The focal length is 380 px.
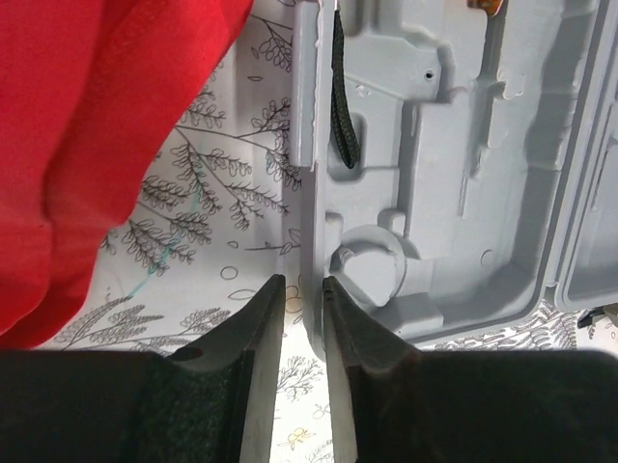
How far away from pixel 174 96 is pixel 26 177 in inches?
1.46

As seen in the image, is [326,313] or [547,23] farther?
[547,23]

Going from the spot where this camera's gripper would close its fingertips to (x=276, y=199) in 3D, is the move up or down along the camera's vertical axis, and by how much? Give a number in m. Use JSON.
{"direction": "up", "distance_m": 0.033}

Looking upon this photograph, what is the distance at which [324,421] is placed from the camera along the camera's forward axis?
187 millimetres

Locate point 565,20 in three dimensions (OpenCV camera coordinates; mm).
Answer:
(102, -86, 148)

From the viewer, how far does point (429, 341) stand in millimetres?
162

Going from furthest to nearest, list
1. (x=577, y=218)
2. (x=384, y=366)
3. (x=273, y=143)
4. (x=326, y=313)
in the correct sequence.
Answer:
(x=577, y=218)
(x=273, y=143)
(x=326, y=313)
(x=384, y=366)

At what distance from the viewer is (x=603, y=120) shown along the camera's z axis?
161mm

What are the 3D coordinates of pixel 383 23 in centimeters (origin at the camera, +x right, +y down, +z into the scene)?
(2.4, -7.0, 12.2)

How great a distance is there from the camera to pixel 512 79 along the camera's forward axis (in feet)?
0.479

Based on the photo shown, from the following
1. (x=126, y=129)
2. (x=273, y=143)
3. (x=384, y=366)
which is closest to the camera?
(x=384, y=366)

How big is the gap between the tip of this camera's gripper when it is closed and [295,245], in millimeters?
16

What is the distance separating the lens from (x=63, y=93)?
0.245 feet

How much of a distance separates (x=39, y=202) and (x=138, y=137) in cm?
2.6

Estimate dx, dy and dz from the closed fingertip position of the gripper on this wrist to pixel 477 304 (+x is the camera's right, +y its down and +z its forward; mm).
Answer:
(84, 14, 30)

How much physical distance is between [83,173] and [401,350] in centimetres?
7.9

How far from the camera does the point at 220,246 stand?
142 millimetres

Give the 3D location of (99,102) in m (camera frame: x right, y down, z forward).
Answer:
(-0.046, -0.029, 0.081)

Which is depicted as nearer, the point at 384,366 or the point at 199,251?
the point at 384,366

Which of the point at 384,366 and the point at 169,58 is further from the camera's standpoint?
the point at 169,58

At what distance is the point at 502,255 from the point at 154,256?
158 mm

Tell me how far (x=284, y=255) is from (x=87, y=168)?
0.083 metres

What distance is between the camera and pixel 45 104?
0.075 metres

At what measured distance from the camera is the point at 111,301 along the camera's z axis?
134 mm

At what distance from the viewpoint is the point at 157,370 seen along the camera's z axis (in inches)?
1.31

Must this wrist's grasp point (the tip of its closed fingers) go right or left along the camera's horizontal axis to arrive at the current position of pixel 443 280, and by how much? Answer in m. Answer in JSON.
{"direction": "right", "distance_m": 0.066}
